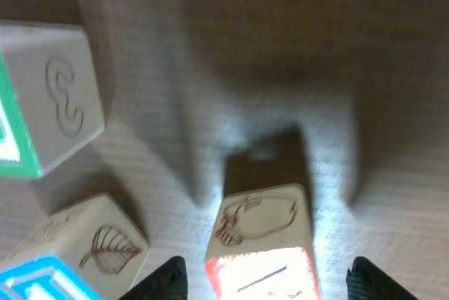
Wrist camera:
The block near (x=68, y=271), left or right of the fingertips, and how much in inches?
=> left: 2.2
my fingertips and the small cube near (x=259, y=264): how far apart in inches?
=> 0.7
